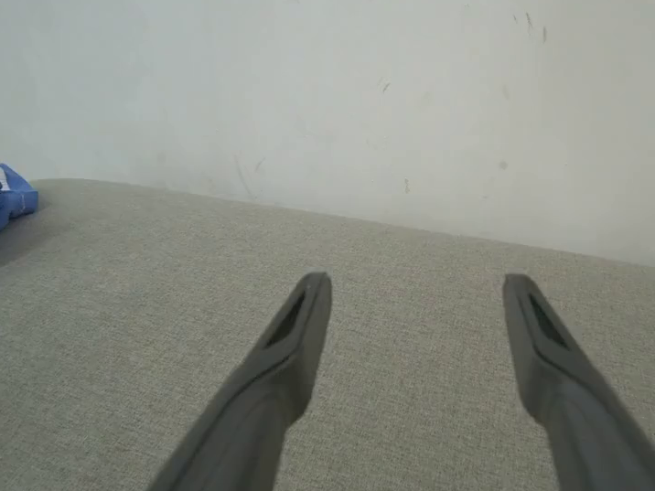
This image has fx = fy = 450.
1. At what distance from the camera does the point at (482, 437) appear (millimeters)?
Depth: 244mm.
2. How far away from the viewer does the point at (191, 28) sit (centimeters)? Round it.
Roughly 62cm from the viewpoint.
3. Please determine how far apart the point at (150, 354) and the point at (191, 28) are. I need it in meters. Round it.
It's about 0.47m.
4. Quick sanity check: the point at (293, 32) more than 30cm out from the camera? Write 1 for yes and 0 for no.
1
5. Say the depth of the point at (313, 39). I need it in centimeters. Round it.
Close to 55cm.
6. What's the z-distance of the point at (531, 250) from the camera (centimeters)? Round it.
Estimated at 42cm.
